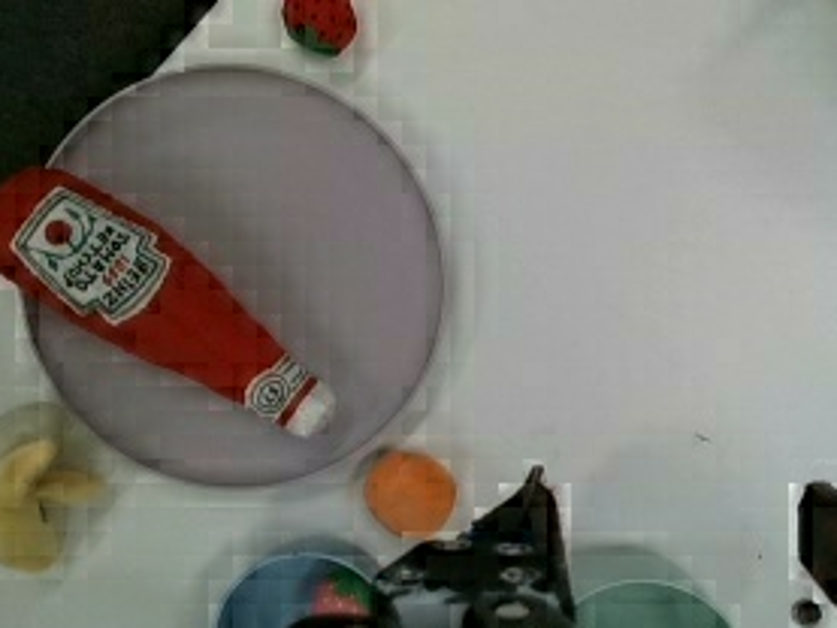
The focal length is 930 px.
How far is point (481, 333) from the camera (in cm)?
57.1
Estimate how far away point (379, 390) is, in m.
0.561
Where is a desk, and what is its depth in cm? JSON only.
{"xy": [690, 303], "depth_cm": 57.7}
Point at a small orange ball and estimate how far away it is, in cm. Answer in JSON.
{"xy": [409, 490], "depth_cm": 55.3}
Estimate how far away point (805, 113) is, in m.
0.581
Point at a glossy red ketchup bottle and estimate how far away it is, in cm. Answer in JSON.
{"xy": [149, 303], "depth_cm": 50.5}
